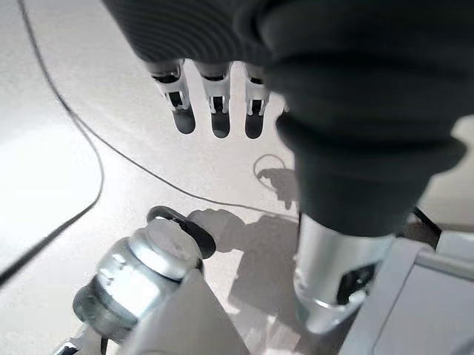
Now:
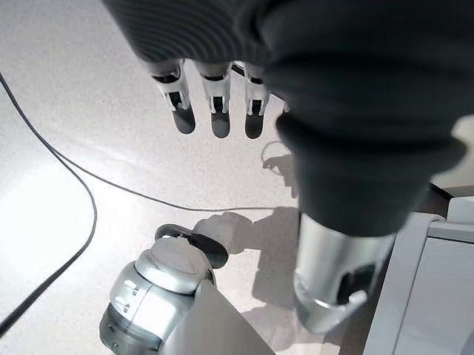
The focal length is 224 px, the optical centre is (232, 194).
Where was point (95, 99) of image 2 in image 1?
[114, 68]
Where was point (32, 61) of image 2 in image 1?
[61, 19]
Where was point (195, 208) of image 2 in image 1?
[193, 194]
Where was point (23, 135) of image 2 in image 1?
[36, 89]
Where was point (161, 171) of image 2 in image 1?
[166, 151]
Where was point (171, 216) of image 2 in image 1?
[169, 199]
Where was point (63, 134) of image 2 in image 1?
[76, 95]
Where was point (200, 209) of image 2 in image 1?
[197, 196]
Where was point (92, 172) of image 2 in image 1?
[97, 139]
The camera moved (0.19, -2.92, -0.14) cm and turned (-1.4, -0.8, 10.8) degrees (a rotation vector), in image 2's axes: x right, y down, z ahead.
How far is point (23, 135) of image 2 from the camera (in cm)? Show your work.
In image 1: (36, 89)
Lens distortion: small
With the camera's turn undone = (36, 89) rotated by (1.4, 0.8, -10.8) degrees = (23, 122)
Parallax in y = 122 - 135 = -13 px
Pixels from centre = 122 - 194 = -72 px
Depth = (focal length * move down - pixels from centre * move ahead) / parallax = (224 * (-2.92) - (-72) * (-0.14)) / (-13) = (-654.08 - 10.08) / (-13) = -664.16 / (-13) = 51.1 cm
